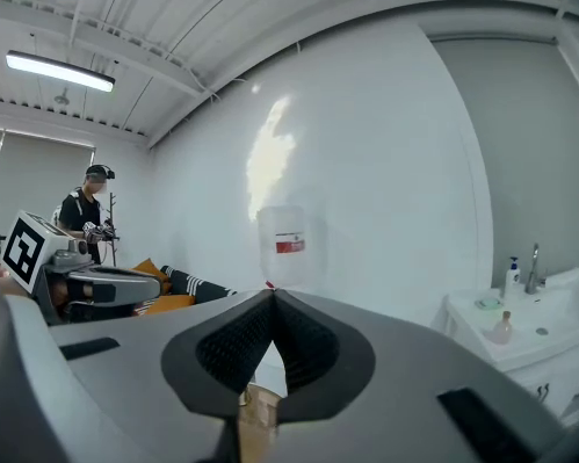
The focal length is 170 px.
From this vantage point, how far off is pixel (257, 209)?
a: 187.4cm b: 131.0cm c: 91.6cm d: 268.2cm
b

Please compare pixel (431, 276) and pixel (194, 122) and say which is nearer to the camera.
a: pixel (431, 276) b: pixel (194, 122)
a

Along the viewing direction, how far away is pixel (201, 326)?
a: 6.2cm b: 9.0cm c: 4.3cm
a

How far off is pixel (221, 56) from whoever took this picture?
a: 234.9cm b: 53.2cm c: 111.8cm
c

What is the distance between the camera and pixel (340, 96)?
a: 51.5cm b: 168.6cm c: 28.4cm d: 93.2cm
d

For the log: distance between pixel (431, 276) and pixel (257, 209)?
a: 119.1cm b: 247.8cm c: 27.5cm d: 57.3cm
a

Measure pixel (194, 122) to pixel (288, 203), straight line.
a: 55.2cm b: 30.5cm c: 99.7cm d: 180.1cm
d

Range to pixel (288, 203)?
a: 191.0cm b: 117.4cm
b

